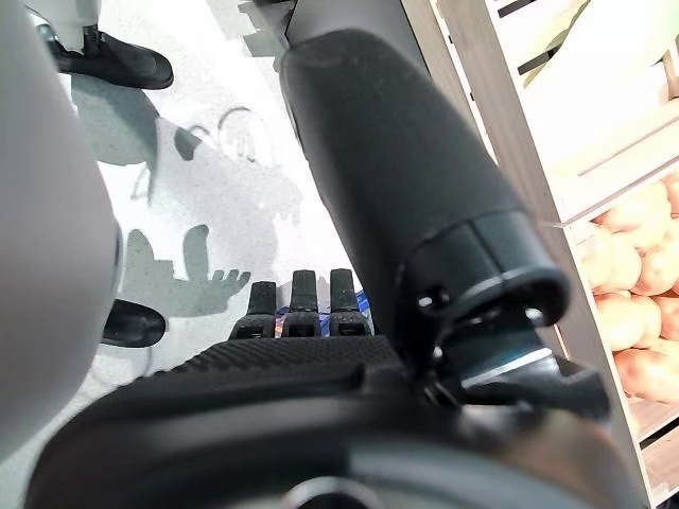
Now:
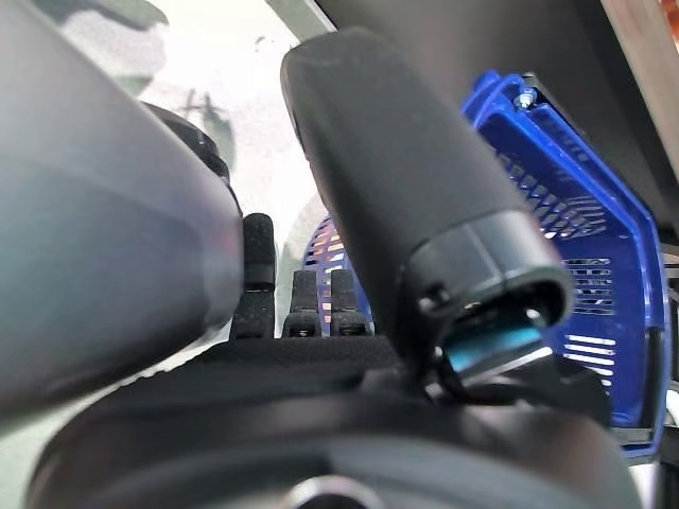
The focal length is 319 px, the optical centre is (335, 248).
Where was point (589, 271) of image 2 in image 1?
hidden
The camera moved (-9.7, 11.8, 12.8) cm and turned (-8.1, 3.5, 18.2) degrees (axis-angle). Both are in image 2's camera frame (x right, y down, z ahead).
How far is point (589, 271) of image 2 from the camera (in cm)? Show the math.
Match in image 1: hidden, so can't triangulate
Depth ≈ 47.5 cm
